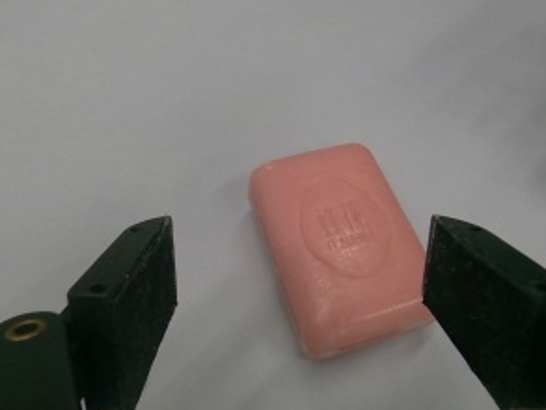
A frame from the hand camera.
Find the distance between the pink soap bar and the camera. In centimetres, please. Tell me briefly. About 14 cm.
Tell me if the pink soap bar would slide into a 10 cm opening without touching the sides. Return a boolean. True
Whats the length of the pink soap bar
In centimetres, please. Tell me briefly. It comes to about 8 cm.
